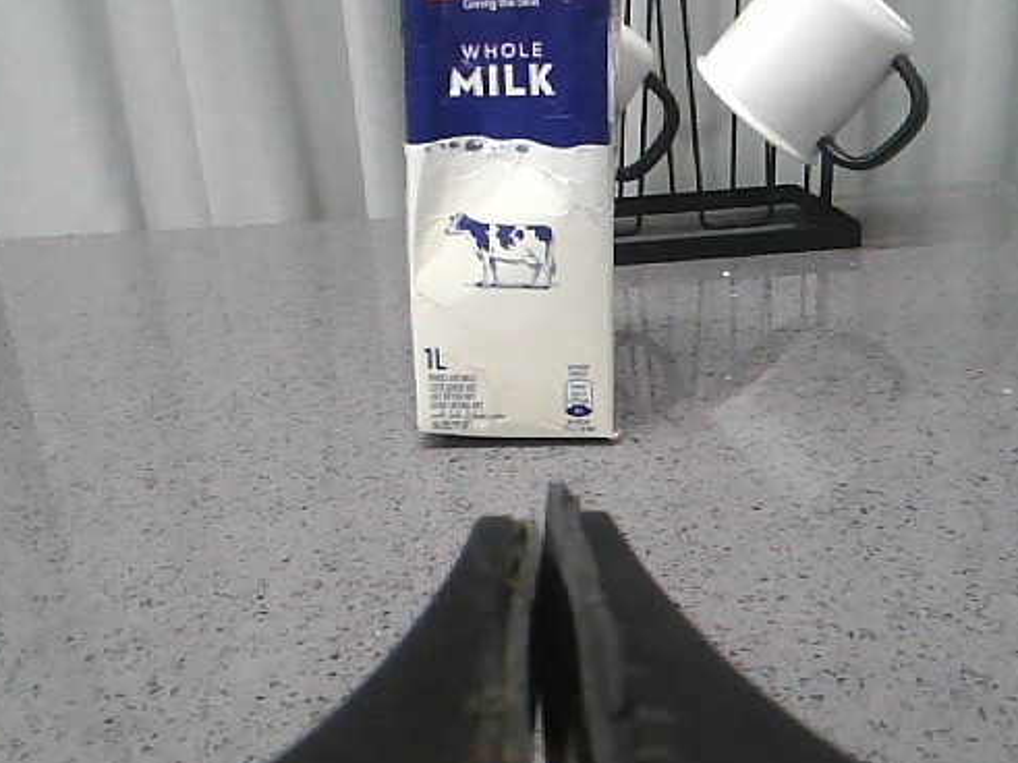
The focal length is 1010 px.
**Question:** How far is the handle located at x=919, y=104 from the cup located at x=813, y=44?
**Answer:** 2.7 inches

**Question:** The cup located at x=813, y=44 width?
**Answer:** Around 4.6 inches across.

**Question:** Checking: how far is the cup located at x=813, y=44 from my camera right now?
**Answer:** Around 21.6 inches.

